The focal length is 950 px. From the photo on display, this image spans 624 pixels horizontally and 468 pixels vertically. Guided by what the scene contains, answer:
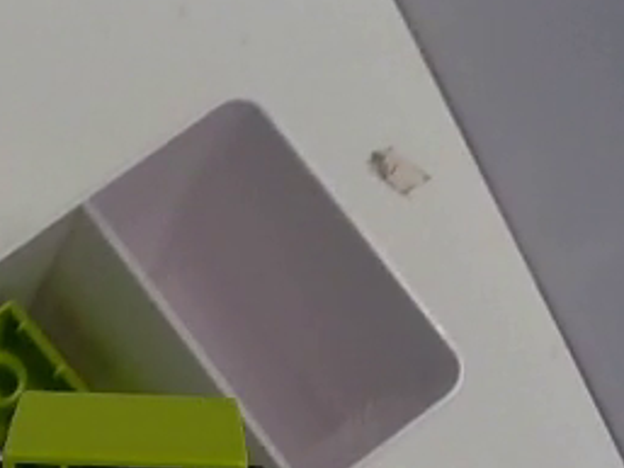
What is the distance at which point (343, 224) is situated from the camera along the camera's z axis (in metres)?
0.25

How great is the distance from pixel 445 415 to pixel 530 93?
0.523ft

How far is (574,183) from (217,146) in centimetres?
24.0

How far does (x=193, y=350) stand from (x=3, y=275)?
0.174 ft

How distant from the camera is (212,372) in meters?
0.23

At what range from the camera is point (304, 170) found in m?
0.25

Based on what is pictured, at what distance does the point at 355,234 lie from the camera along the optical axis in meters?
0.25

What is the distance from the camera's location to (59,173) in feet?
1.24

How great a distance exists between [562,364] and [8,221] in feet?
0.85

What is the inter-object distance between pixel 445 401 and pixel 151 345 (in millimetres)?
75

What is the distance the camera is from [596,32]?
1.451ft

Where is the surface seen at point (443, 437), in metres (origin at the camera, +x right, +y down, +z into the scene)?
(0.054, 0.085, 0.401)

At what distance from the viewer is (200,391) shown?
23.5 cm

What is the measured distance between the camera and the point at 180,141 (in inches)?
9.91

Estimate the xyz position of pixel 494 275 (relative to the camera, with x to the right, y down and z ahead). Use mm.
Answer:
(84, 21, 464)

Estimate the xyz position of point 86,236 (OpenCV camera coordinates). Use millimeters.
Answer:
(-58, 0, 240)

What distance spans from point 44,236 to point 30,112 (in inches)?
6.40

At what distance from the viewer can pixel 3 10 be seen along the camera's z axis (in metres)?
0.41
